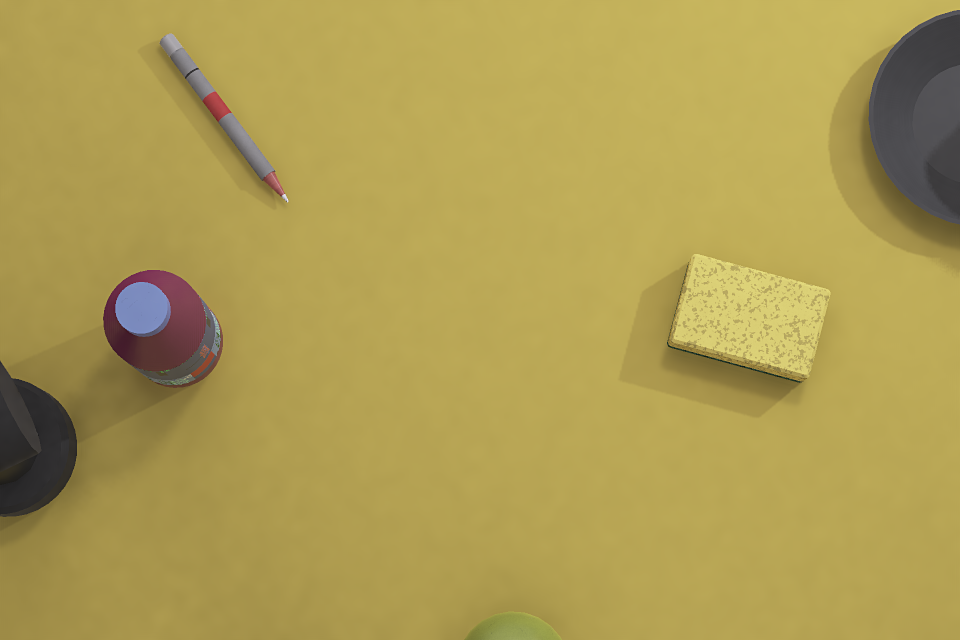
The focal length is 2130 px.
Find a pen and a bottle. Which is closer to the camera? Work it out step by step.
Pen: at (221, 113), depth ≈ 137.4 cm
Bottle: at (163, 328), depth ≈ 123.3 cm
Comparison: 123.3 < 137.4
Answer: bottle
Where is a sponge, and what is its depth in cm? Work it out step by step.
Location: (748, 318)
Edge pixels: (679, 299), (818, 337)
Size in pixels = √((818 - 679)² + (337 - 299)²) = 144 px
Actual size ≈ 9.0 cm
Distance = focal length · actual size / size in pixels = 2130 · 9.0 / 144 = 133.1 cm
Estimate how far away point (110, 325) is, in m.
1.255
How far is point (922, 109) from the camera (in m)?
1.380
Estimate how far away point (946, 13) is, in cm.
137.1
